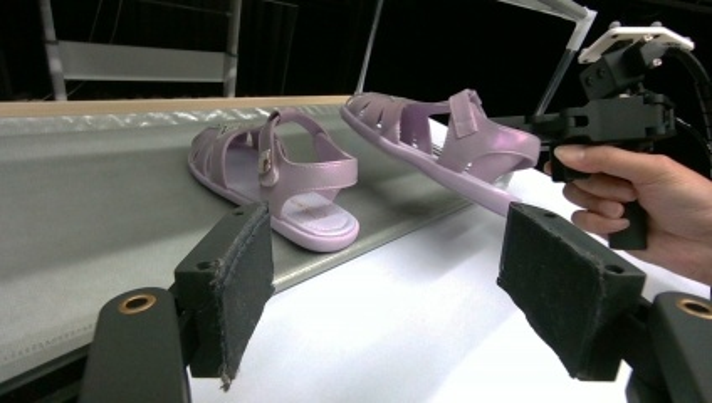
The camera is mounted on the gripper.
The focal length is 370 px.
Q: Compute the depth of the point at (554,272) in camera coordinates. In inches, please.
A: Roughly 3.1 inches.
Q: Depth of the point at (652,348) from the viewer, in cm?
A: The camera is 6.1 centimetres from the point at (652,348).
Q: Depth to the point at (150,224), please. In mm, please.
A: Depth: 241 millimetres.
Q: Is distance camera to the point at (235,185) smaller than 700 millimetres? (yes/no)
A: Yes.
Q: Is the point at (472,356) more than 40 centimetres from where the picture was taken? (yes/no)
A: No.
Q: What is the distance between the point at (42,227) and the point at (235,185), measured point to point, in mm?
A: Just about 119 millimetres.
